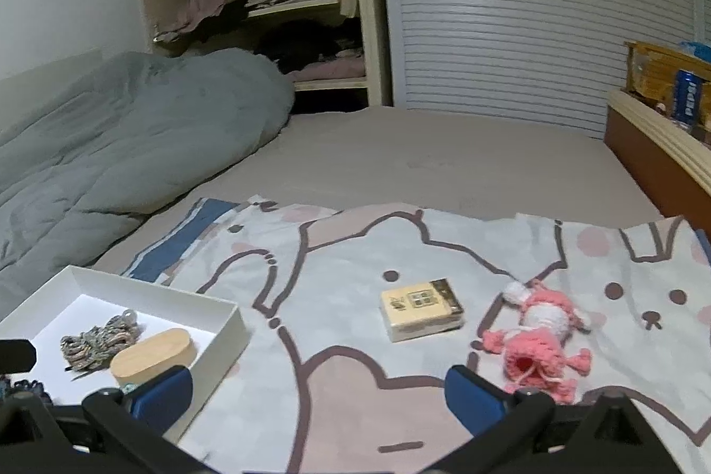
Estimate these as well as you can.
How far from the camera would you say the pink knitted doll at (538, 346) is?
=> 27 centimetres
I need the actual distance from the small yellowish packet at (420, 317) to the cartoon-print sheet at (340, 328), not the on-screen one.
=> 8 centimetres
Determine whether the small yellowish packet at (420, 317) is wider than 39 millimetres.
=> yes
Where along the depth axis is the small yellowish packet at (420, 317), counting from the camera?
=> 35 centimetres
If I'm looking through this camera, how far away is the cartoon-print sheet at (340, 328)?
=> 39 centimetres
